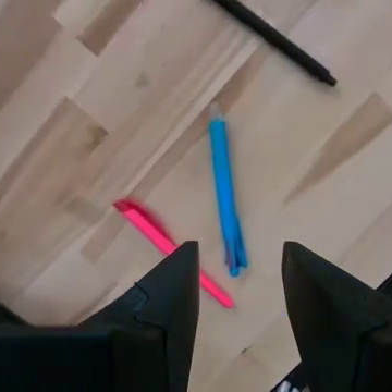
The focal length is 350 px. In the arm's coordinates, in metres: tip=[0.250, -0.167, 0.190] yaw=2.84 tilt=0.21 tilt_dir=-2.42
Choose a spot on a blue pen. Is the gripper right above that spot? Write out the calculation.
Blue pen: at (225, 196)
Spot straight below the gripper: (201, 183)
Offset right in the image: about 0.019 m
Offset up in the image: about -0.010 m
Image right, in the arm's axes = (cos(yaw), sin(yaw)) = (cos(2.84), sin(2.84)) = (-0.955, 0.297)
Image up, in the arm's axes = (-sin(yaw), cos(yaw)) = (-0.297, -0.955)
Move = offset right * image right + offset up * image up = 0.019 * (-0.955, 0.297) + (-0.010) * (-0.297, -0.955) = (-0.015, 0.015) m
New position = tip + move = (0.250, -0.167) + (-0.015, 0.015) = (0.235, -0.152) m
Distance to move = sqrt((-0.015)^2 + 0.015^2) = 0.021 m
Lined up (within 0.02 m)? 0.021 >= 0.02, so no
